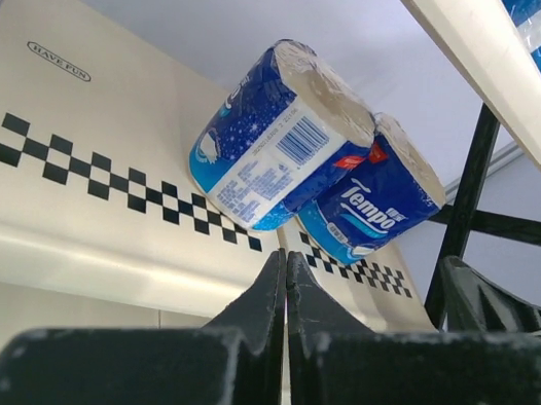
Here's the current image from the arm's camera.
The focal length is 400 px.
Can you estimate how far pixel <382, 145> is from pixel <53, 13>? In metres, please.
0.264 metres
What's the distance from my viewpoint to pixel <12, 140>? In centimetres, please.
21.3 centimetres
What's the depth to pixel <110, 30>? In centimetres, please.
34.2 centimetres
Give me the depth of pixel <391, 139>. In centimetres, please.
32.6 centimetres
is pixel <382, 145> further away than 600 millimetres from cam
no
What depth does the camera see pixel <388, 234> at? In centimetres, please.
34.9 centimetres
